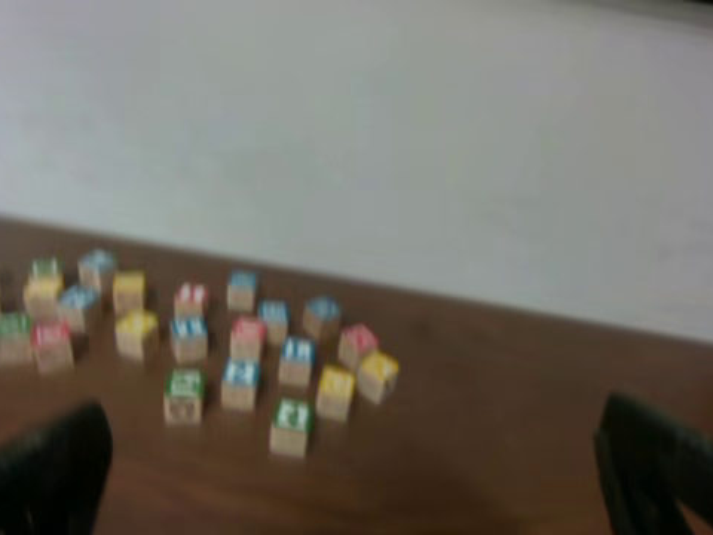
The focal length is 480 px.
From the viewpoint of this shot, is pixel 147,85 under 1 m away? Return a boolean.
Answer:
true
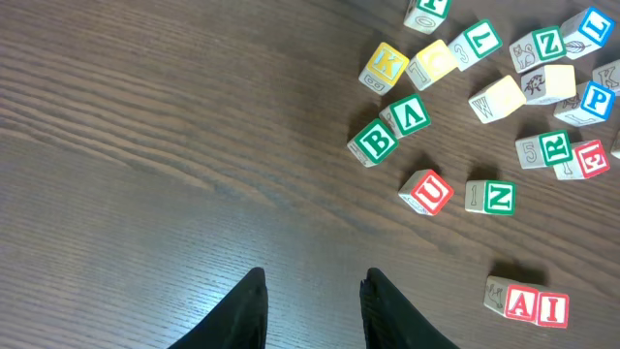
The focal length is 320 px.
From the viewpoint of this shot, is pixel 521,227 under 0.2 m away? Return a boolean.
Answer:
false
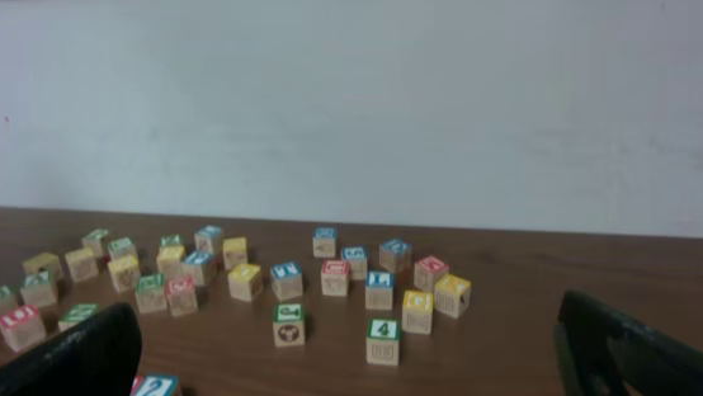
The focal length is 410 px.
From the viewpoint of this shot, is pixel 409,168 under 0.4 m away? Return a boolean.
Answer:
false
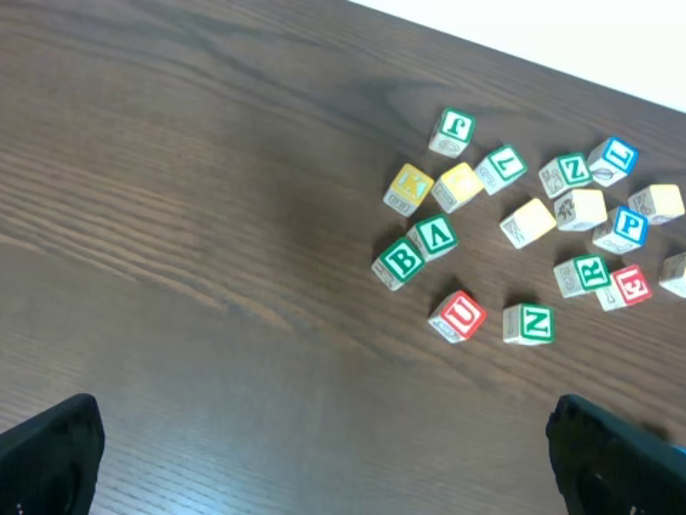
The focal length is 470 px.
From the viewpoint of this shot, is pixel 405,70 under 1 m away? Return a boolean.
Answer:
true
